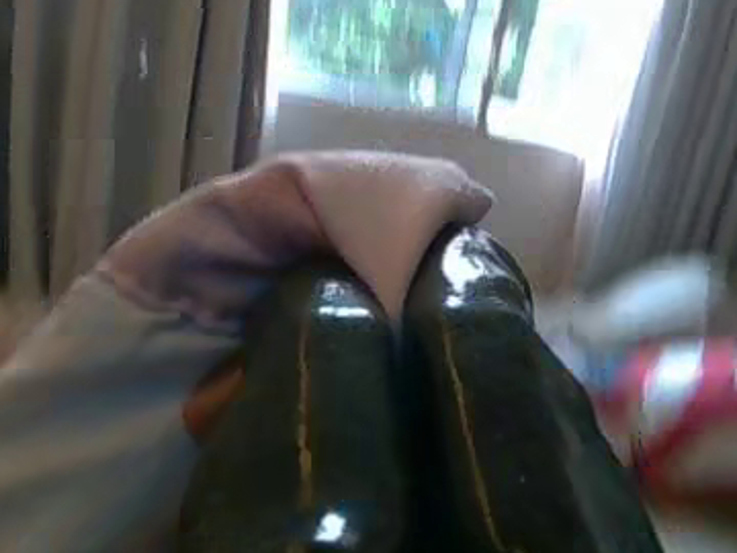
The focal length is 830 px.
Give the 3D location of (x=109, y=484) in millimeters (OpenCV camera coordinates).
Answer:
(-31, 25, 96)

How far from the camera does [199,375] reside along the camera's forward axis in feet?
0.330

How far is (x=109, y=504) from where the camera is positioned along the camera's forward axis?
0.313 ft

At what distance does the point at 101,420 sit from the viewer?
0.099 metres

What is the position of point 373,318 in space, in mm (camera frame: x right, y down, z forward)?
(0, 4, 82)

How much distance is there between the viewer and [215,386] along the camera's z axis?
0.100 metres

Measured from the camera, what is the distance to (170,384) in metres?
0.101

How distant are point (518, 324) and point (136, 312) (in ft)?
0.164

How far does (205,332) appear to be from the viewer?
10.1cm

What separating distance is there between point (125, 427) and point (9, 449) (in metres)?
0.014

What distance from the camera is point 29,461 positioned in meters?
0.096

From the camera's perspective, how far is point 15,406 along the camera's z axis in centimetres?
9.9

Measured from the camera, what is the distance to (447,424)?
0.065 metres

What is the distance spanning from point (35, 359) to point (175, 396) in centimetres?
1.8

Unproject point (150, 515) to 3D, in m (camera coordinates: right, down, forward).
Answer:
(-0.026, 0.028, 0.096)
